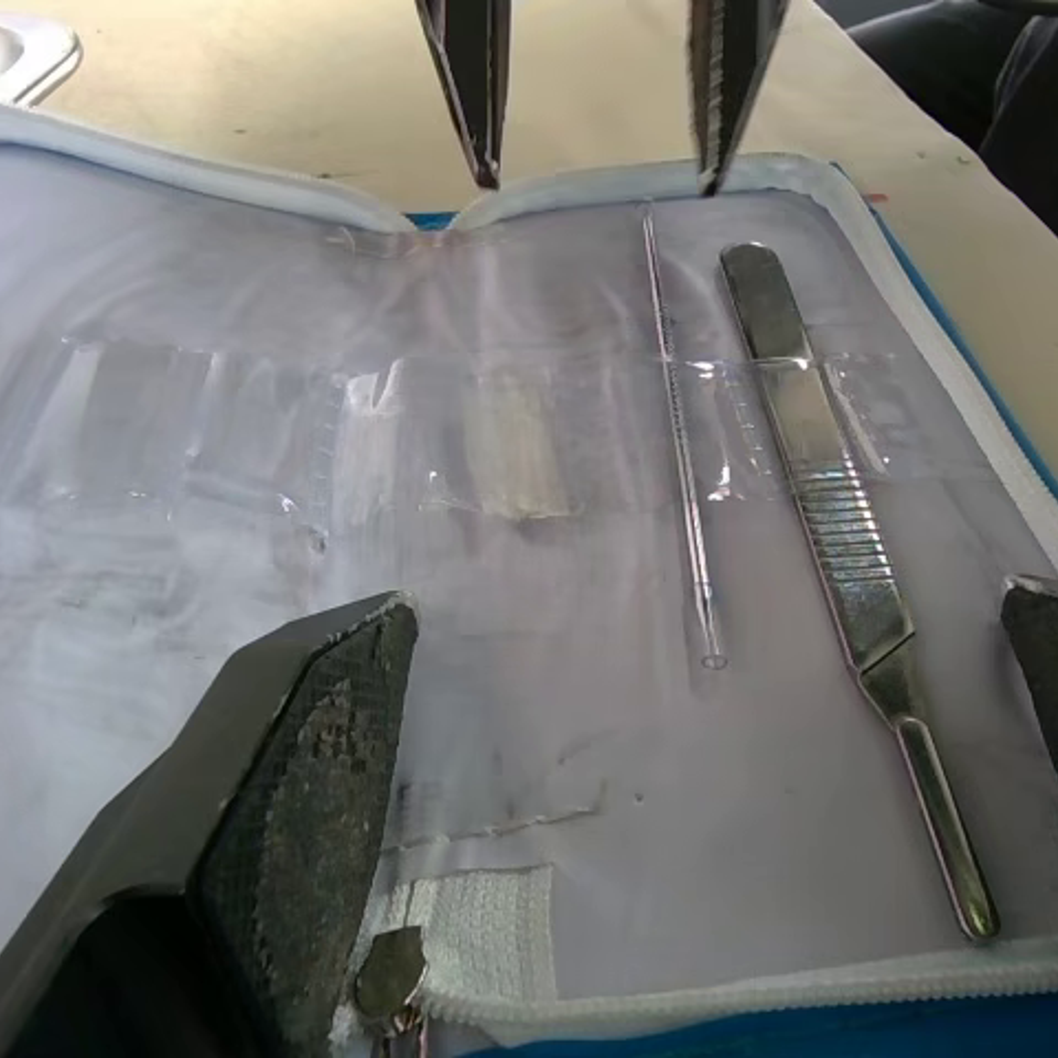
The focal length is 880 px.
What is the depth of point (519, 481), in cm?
12.1
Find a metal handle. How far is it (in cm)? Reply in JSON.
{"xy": [975, 913], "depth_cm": 7.9}
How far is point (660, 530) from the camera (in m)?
0.11
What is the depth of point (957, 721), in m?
0.09
